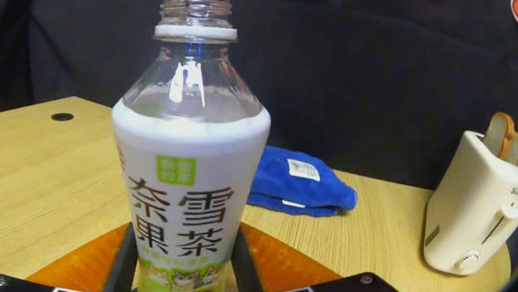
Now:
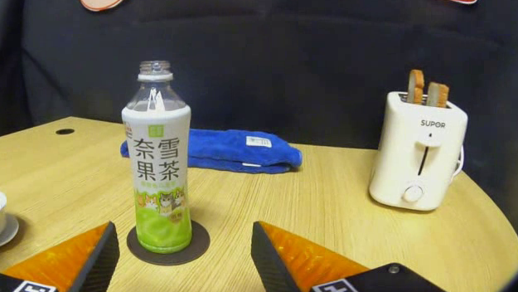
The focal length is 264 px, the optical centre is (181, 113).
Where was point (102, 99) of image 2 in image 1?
[112, 79]
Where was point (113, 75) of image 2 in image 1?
[127, 56]
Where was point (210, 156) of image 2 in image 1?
hidden
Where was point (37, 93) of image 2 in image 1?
[41, 65]
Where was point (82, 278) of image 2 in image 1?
on the gripper
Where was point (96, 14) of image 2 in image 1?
out of view
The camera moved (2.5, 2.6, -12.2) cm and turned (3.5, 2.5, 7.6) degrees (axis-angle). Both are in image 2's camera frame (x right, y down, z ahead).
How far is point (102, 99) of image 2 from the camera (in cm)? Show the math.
Match in image 1: (112, 79)
Lens distortion: too large to triangulate
Depth ≈ 69.3 cm
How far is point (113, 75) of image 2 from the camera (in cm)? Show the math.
Match in image 1: (127, 56)
Lens distortion: too large to triangulate
Depth ≈ 65.4 cm
